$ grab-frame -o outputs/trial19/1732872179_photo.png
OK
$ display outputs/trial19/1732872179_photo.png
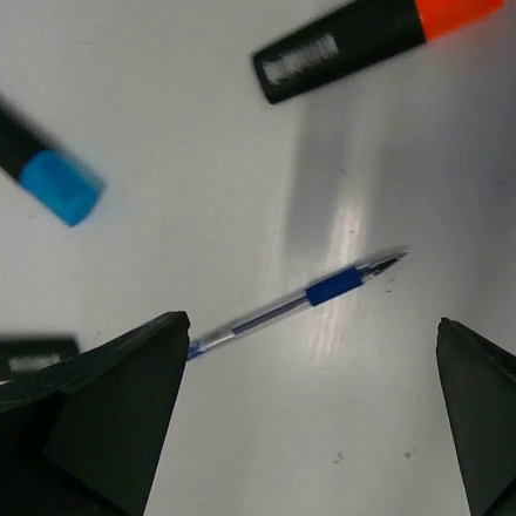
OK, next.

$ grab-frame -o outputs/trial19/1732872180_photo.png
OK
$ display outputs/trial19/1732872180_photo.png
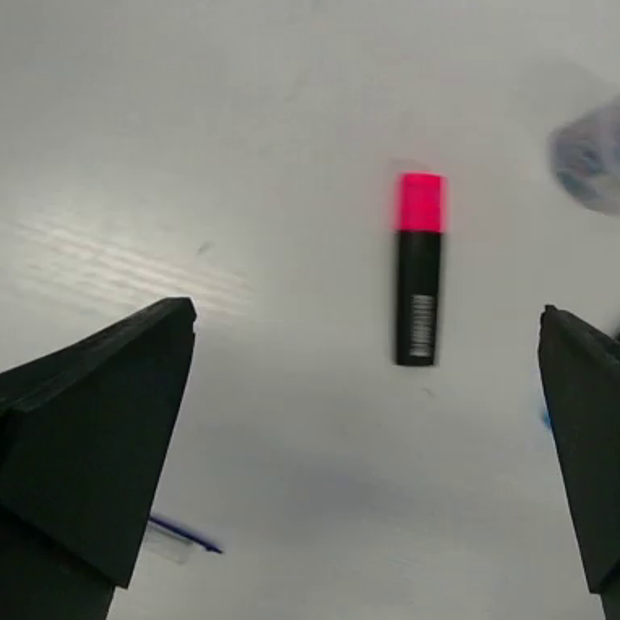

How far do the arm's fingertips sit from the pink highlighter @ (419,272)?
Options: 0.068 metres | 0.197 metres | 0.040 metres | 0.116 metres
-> 0.197 metres
